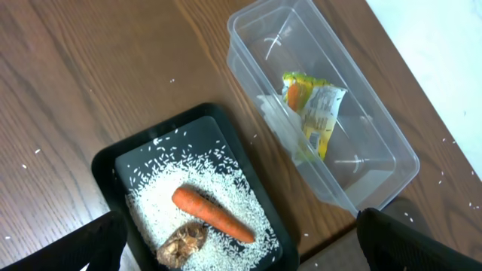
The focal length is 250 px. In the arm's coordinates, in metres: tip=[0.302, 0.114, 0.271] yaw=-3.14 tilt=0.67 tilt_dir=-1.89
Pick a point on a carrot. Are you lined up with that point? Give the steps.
Carrot: pixel (188, 200)
Where the gripper would land if it went straight down: (195, 189)
Gap right in the picture ≈ -0.010 m
Gap up in the picture ≈ -0.014 m
Picture right, in the arm's axes = (cos(yaw), sin(yaw)) = (cos(-3.14), sin(-3.14)) = (-1.000, -0.002)
Picture up, in the arm's axes = (-sin(yaw), cos(yaw)) = (0.002, -1.000)
Move = gap right × picture right + gap up × picture up = -0.010 × (-1.000, -0.002) + (-0.014) × (0.002, -1.000) = (0.010, 0.014) m
Goal = tip + move = (0.302, 0.114) + (0.010, 0.014) = (0.312, 0.128) m
Distance to move = √(0.010² + 0.014²) = 0.017 m
Lined up (within 0.02 m)? 0.017 < 0.02, so yes
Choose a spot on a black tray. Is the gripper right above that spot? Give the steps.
Black tray: pixel (114, 184)
Where the gripper would land if it went straight down: (195, 189)
Gap right in the picture ≈ -0.111 m
Gap up in the picture ≈ 0.006 m
Picture right, in the arm's axes = (cos(yaw), sin(yaw)) = (cos(-3.14), sin(-3.14)) = (-1.000, -0.002)
Picture up, in the arm's axes = (-sin(yaw), cos(yaw)) = (0.002, -1.000)
Move = gap right × picture right + gap up × picture up = -0.111 × (-1.000, -0.002) + 0.006 × (0.002, -1.000) = (0.111, -0.006) m
Goal = tip + move = (0.302, 0.114) + (0.111, -0.006) = (0.413, 0.108) m
Distance to move = √(0.111² + (-0.006)²) = 0.111 m
Lined up (within 0.02 m)? 0.111 ≥ 0.02, so no
